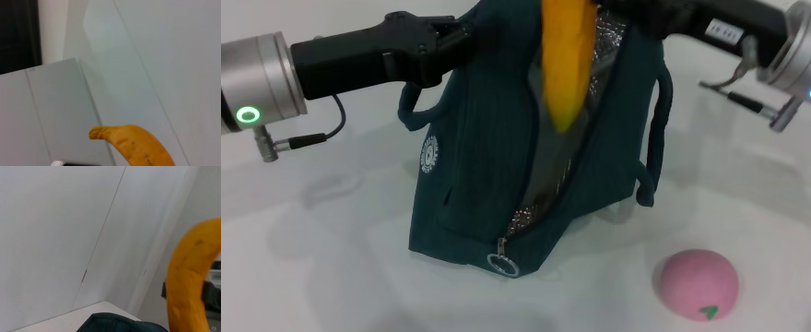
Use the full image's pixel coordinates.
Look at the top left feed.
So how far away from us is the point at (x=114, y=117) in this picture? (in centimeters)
109.2 cm.
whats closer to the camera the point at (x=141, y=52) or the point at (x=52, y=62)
The point at (x=141, y=52).
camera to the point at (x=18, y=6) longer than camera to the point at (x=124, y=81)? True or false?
True.
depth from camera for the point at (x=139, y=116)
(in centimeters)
83.0 cm.
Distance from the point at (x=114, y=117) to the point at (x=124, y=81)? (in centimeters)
29.7 cm.
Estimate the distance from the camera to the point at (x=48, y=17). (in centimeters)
206.9 cm.
